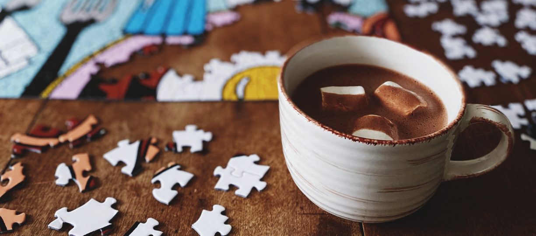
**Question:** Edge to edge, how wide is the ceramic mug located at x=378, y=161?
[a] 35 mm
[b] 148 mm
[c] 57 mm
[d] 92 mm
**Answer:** [d] 92 mm

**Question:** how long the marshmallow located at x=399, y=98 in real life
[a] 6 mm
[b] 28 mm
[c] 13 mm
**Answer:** [b] 28 mm

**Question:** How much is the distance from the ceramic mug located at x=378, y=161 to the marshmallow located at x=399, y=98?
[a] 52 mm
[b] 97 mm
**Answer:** [a] 52 mm

